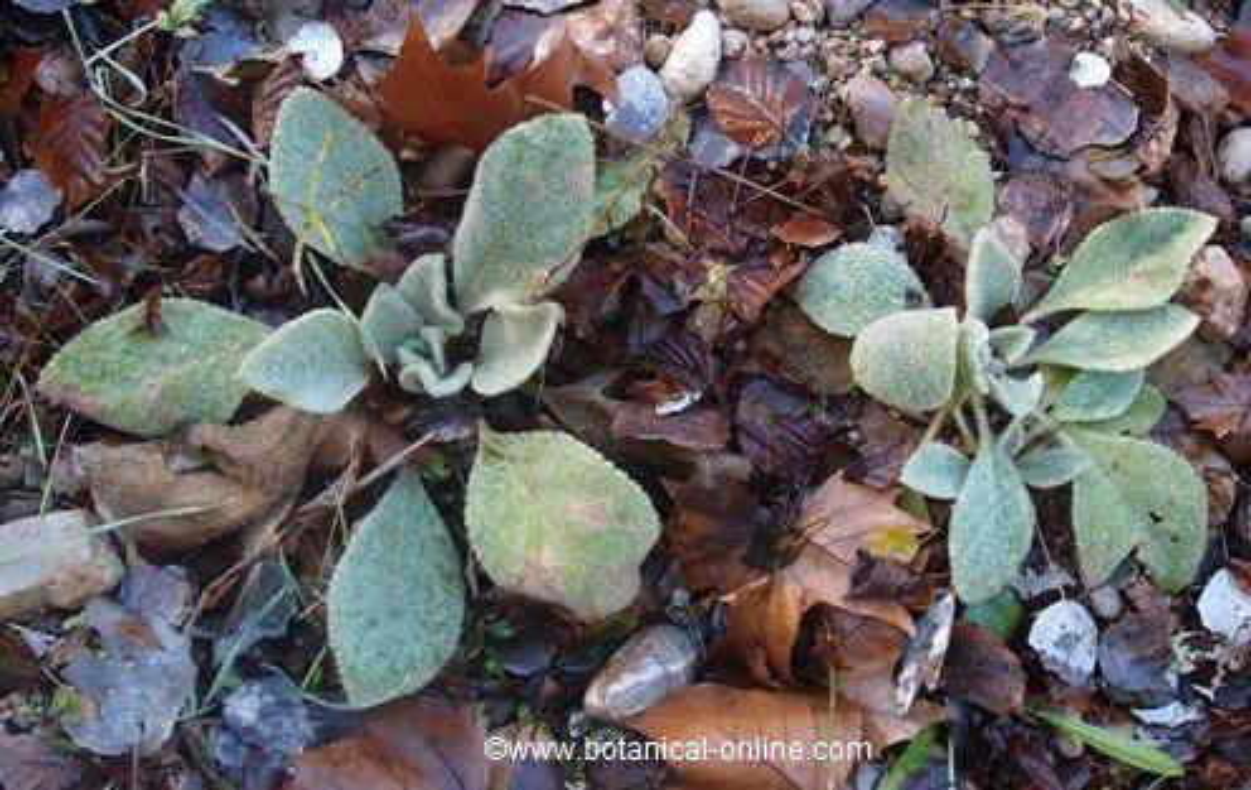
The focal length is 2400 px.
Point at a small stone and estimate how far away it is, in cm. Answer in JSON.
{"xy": [641, 672], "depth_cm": 90.4}
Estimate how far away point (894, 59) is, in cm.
96.3
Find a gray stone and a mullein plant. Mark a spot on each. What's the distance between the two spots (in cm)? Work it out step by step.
Gray stone: pixel (694, 59), depth ≈ 94.7 cm
Mullein plant: pixel (1025, 377), depth ≈ 95.3 cm
Difference in the image plane ≈ 18.2 cm
Depth difference = 95.3 - 94.7 = 0.6 cm
Straight-line distance = √(difference in the image plane² + depth difference²) = √(18.2² + 0.6²) = 18.2 cm
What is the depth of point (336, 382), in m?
0.901
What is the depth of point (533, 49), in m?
0.953
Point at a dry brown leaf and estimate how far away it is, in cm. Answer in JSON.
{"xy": [208, 488], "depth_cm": 91.8}
